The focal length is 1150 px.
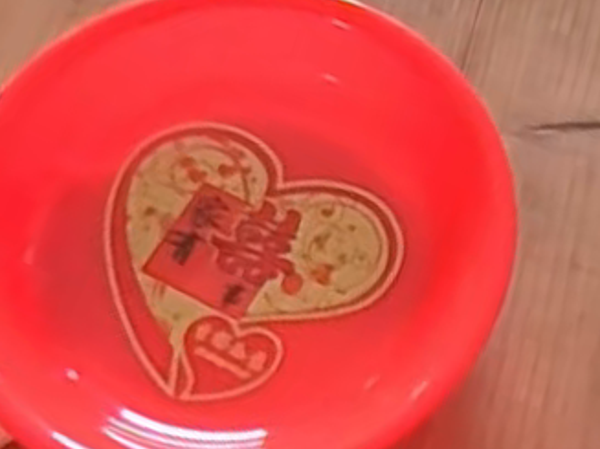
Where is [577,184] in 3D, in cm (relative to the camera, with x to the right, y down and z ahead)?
(10.6, -1.5, 43.1)

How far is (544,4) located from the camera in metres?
0.471

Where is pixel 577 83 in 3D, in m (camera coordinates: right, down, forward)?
(0.111, -0.057, 0.451)

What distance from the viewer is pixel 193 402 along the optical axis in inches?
15.82

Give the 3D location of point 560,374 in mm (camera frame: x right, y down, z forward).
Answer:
(91, 53, 398)

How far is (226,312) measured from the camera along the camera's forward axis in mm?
419

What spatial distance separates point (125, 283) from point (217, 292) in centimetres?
3.3

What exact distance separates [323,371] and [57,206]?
116 millimetres

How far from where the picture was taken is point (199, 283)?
1.393 feet

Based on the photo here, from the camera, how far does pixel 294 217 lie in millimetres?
433

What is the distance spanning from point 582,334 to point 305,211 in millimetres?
112

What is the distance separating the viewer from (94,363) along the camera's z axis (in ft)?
1.320

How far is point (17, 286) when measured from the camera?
0.406 meters

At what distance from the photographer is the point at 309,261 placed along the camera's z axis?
424mm

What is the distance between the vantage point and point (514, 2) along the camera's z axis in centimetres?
47.4

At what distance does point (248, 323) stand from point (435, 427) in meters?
0.076

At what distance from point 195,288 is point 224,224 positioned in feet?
0.088

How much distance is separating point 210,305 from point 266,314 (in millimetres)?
21
